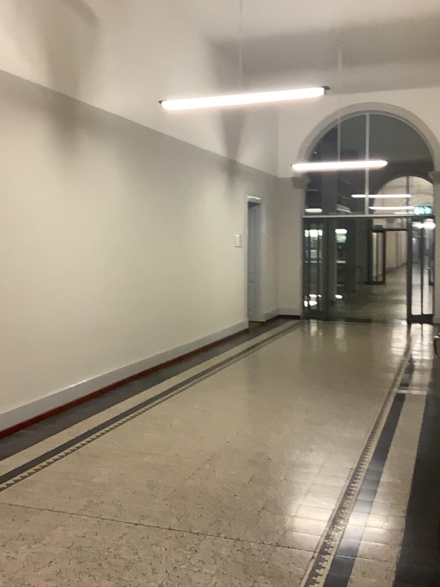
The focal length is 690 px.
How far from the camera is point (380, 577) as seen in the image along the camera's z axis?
3.30 metres

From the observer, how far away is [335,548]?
11.8 ft

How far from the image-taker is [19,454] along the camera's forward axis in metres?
5.01

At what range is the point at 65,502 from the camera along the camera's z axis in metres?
4.14

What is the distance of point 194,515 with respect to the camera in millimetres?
3977

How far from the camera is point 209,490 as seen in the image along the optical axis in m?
4.38

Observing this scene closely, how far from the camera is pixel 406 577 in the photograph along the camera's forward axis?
10.8 ft

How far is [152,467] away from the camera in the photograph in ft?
15.7
